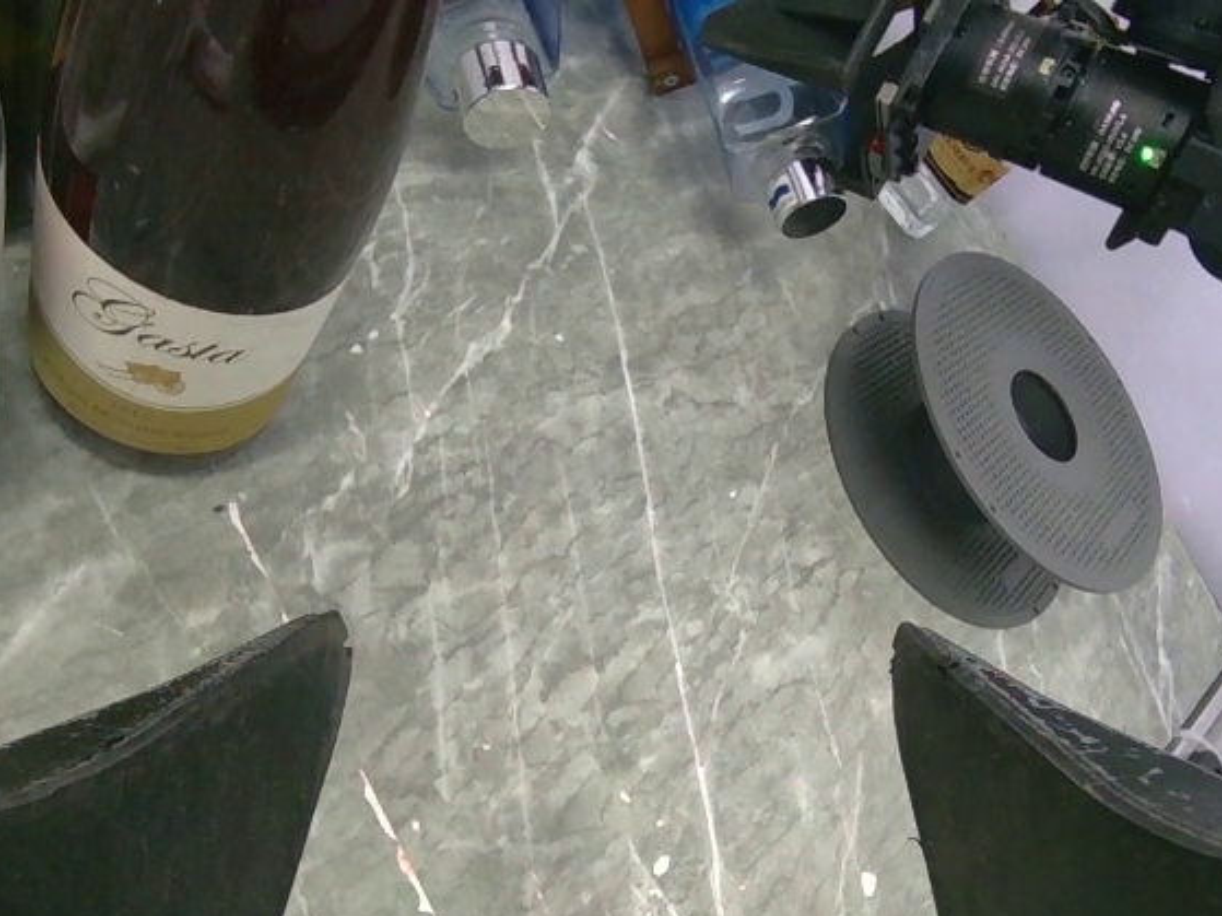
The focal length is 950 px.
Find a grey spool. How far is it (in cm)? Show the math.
Position in the image: (982, 425)
Opposite edges: (914, 312), (1063, 581)
Size in pixels = √((1063 − 914)² + (581 − 312)²) = 308 px
True size ≈ 14.9 cm
Depth = focal length × true size ÷ size in pixels = 950 × 14.9 ÷ 308 = 46.0 cm
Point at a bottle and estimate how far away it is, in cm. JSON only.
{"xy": [230, 103], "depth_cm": 18.0}
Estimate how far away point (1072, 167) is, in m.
0.381
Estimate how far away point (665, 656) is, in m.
0.389
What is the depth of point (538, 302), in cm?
42.1
